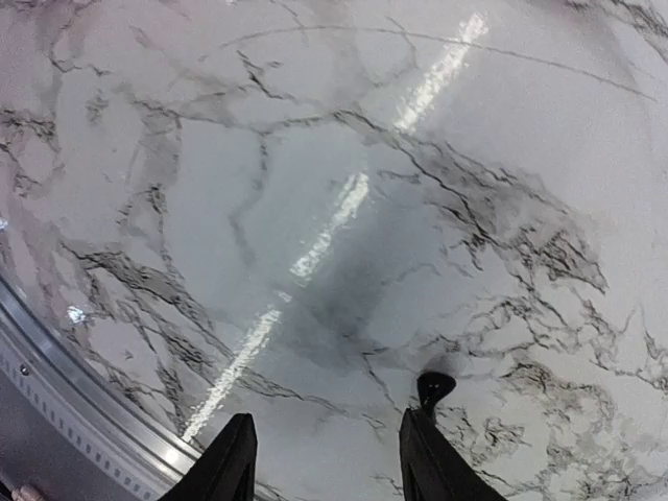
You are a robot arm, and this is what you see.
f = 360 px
Operator: From the camera, how far is the spot at (159, 40) in cm? Return JSON.
Robot: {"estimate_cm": 13.1}
Operator: From the camera, how far is the spot at (321, 114) in cm? Return JSON.
Robot: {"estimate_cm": 12.8}
Operator: From the camera, how far is the spot at (18, 328) in cm? Return JSON.
Robot: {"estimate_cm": 20.2}
Operator: From the camera, how far is the spot at (571, 228) in cm? Return JSON.
Robot: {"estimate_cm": 12.0}
Operator: From the camera, how far is the spot at (583, 84) in cm? Return JSON.
Robot: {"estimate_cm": 10.5}
